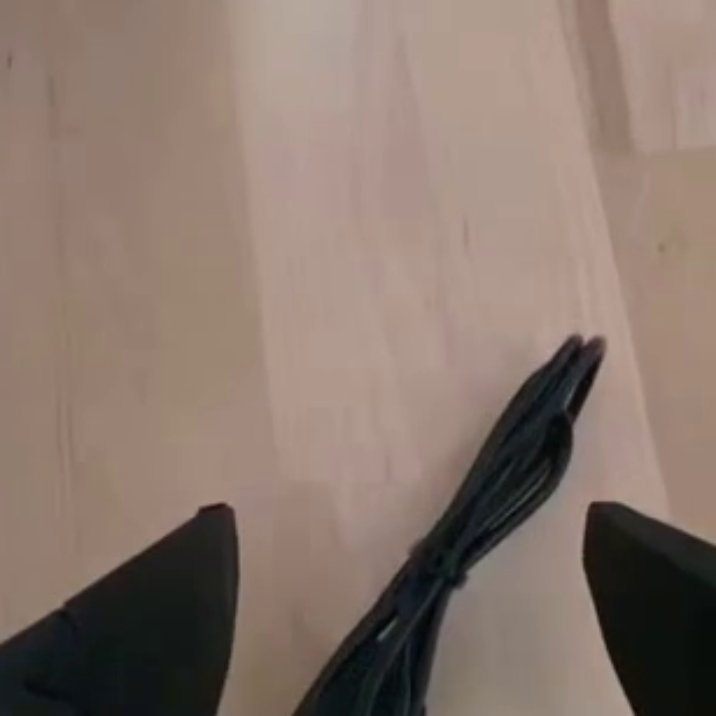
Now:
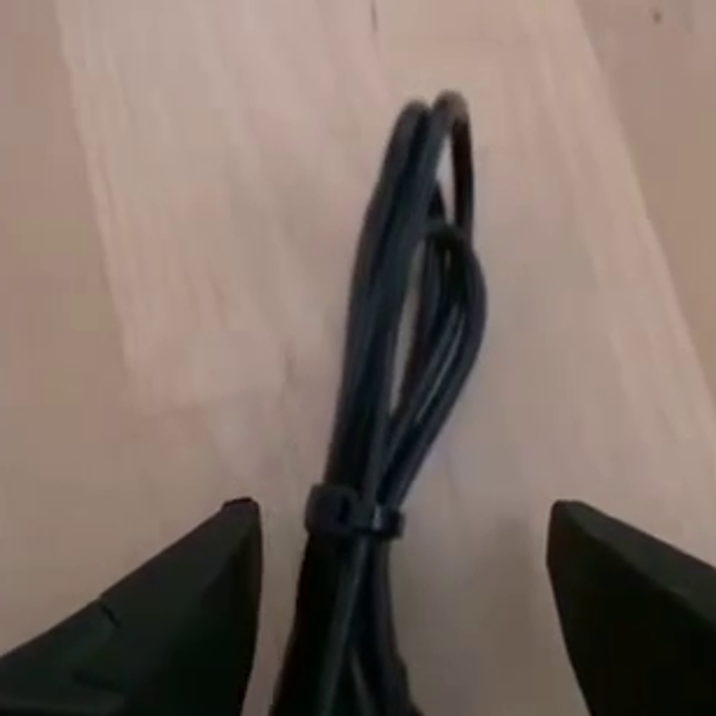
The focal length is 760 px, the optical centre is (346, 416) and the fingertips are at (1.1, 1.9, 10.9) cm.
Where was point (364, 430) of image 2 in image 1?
[466, 516]
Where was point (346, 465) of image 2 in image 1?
[448, 533]
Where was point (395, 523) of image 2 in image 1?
[460, 579]
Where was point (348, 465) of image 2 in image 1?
[449, 533]
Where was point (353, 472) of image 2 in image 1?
[450, 538]
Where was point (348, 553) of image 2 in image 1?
[428, 584]
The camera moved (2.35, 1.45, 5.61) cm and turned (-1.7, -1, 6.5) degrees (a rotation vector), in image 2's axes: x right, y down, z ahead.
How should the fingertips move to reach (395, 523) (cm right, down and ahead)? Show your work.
In image 1: (460, 579)
Lens distortion: small
Corrected for the turn = (460, 579) rotated by (1.7, 1, -6.5) degrees = (489, 541)
Shift in x = 489 - 395 = 94 px
Pixels from centre = 489 - 346 = 143 px
Depth = (focal length · move right - pixels from centre · move ahead) / shift = (760 · 2.35 - 143 · 5.61) / 94 = (1786 - 802.23) / 94 = 983.77 / 94 = 10.5 cm
Right of the camera = (x - centre x) · depth / focal length = (395 - 346) · 10.5 / 760 = 0.7 cm
Down from the camera = (y - centre y) · depth / focal length = (523 - 416) · 10.5 / 760 = 1.5 cm
Offset = (right, down, depth) - fingertips = (0.7, 1.5, 10.5) - (1.1, 1.9, 10.9) = (-0.4, -0.4, -0.4) cm
Between the fingers? yes
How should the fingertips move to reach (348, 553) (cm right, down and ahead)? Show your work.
In image 1: (428, 584)
Lens distortion: small
Corrected for the turn = (428, 584) rotated by (1.7, 1, -6.5) degrees = (458, 550)
Shift in x = 458 - 348 = 110 px
Pixels from centre = 458 - 346 = 112 px
Depth = (focal length · move right - pixels from centre · move ahead) / shift = (760 · 2.35 - 112 · 5.61) / 110 = (1786 - 628.32) / 110 = 1157.68 / 110 = 10.5 cm
Right of the camera = (x - centre x) · depth / focal length = (348 - 346) · 10.5 / 760 = 0.0 cm
Down from the camera = (y - centre y) · depth / focal length = (553 - 416) · 10.5 / 760 = 1.9 cm
Offset = (right, down, depth) - fingertips = (0.0, 1.9, 10.5) - (1.1, 1.9, 10.9) = (-1.1, 0.0, -0.4) cm
Between the fingers? yes
